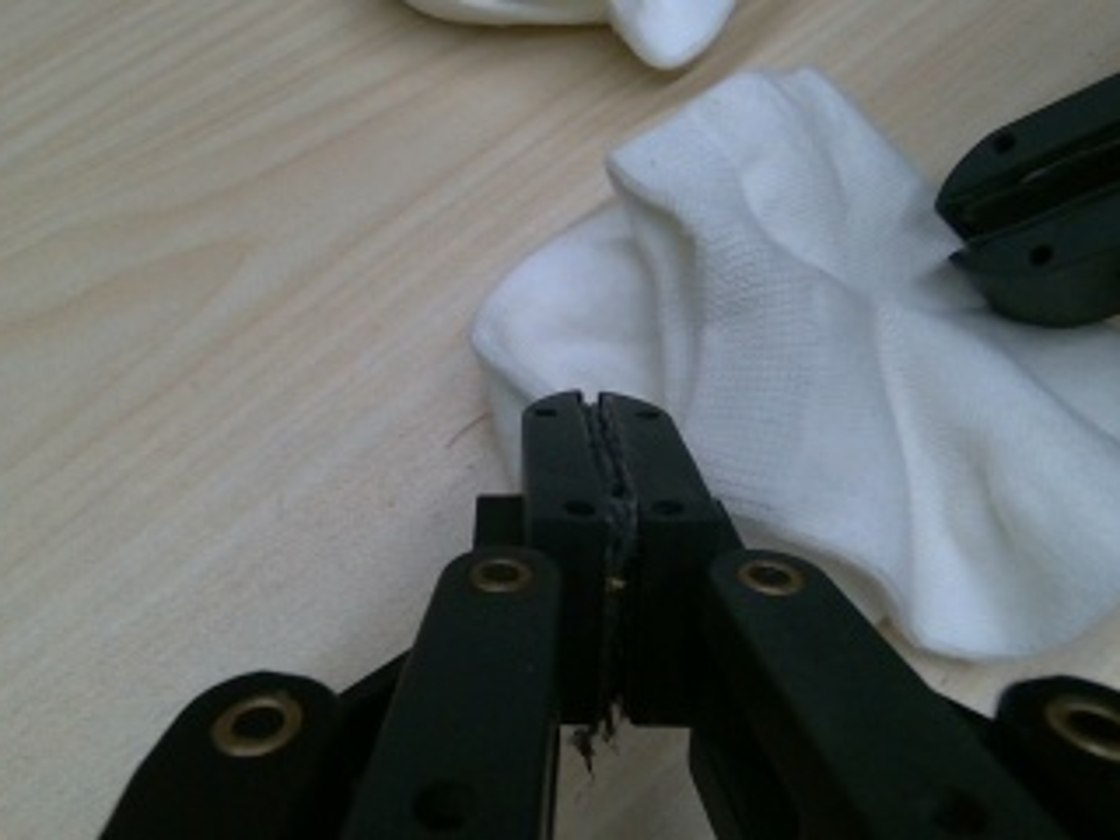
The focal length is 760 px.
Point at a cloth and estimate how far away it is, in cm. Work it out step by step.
Pixel: (904, 425)
Edges: (597, 214), (1096, 615)
Apparent size = √((1096 − 597)² + (615 − 214)²) = 640 px
Physical size ≈ 9.1 cm
Distance = focal length × physical size ÷ apparent size = 760 × 9.1 ÷ 640 = 10.8 cm
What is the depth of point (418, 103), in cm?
16.2
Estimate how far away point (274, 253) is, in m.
0.145
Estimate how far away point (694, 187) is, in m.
0.108
